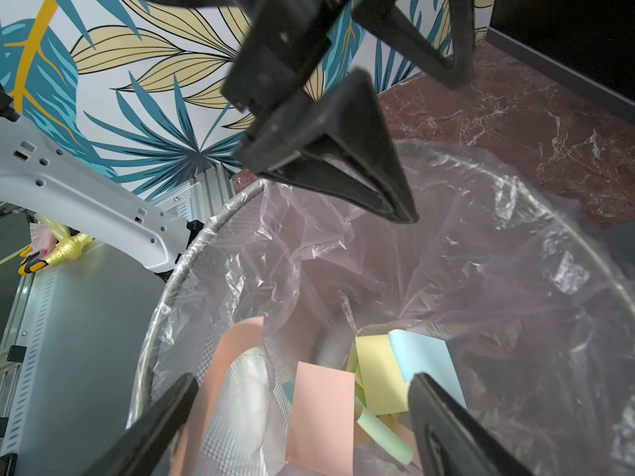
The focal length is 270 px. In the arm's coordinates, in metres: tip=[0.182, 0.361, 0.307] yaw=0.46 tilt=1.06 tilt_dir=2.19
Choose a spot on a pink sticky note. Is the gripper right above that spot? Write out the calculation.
Pink sticky note: pixel (323, 411)
Spot straight below the gripper: (357, 405)
Error right in the image ~ -0.025 m
Error up in the image ~ -0.005 m
Image right, in the arm's axes = (cos(yaw), sin(yaw)) = (cos(0.46), sin(0.46)) = (0.896, 0.444)
Image up, in the arm's axes = (-sin(yaw), cos(yaw)) = (-0.444, 0.896)
Move = error right * image right + error up * image up = -0.025 * (0.896, 0.444) + (-0.005) * (-0.444, 0.896) = (-0.020, -0.016) m
Goal = tip + move = (0.182, 0.361) + (-0.020, -0.016) = (0.162, 0.345) m
Length of the move = sqrt((-0.020)**2 + (-0.016)**2) = 0.026 m
Lined up (within 0.02 m)? 0.026 >= 0.02, so no
